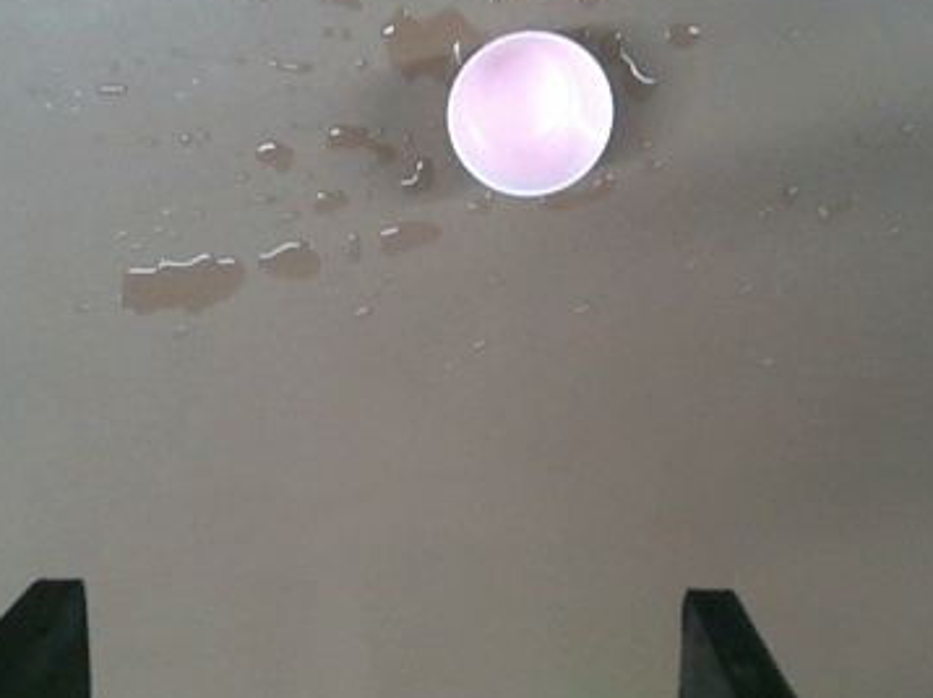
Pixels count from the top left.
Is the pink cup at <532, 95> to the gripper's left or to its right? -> The side of the gripper that the pink cup at <532, 95> is on is the right.
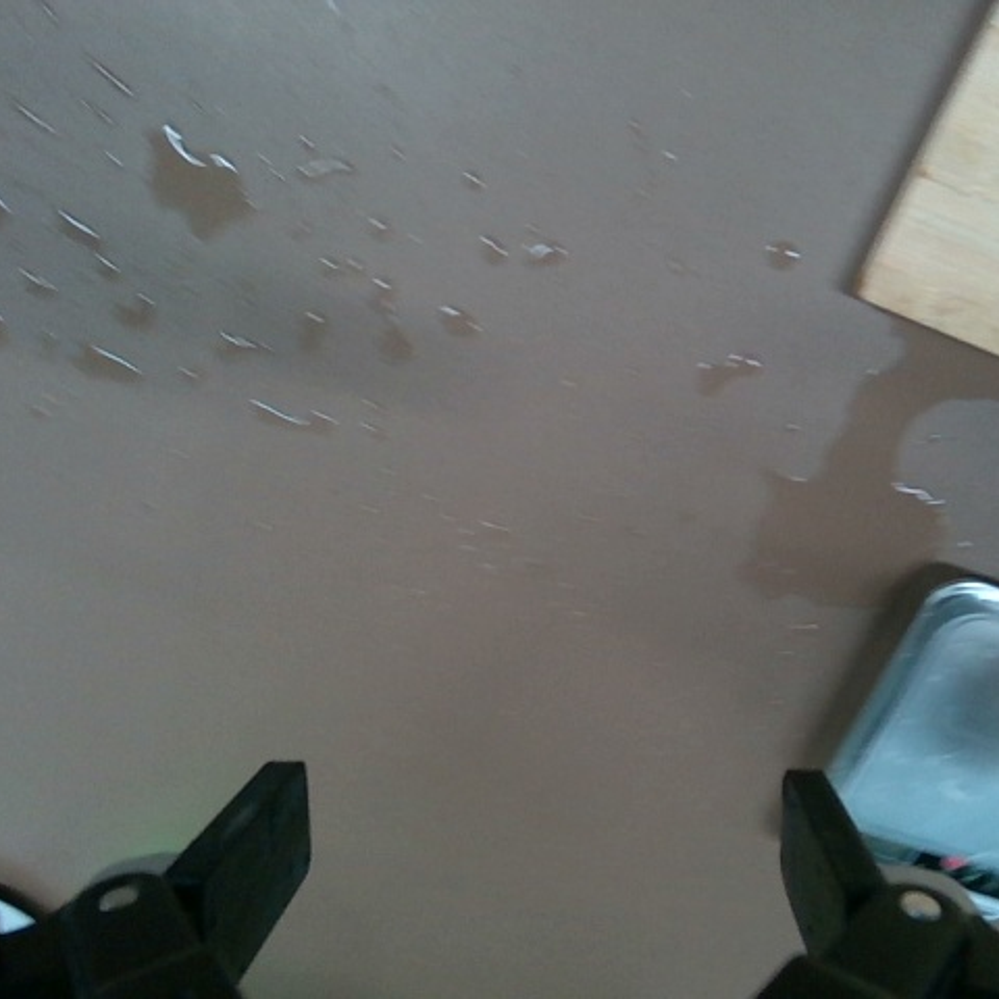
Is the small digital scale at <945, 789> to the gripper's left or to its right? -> The side of the gripper that the small digital scale at <945, 789> is on is the right.
